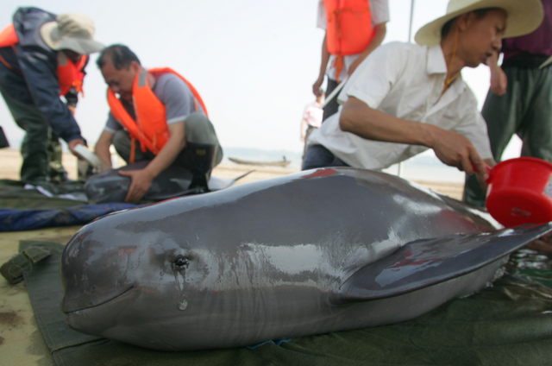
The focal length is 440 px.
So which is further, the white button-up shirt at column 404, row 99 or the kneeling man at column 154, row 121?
kneeling man
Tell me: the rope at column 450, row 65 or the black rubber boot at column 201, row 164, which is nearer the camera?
rope
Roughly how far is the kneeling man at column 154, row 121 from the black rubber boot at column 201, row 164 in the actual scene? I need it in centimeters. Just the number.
30
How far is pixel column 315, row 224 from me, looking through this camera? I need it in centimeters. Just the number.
97
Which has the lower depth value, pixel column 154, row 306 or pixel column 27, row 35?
pixel column 154, row 306
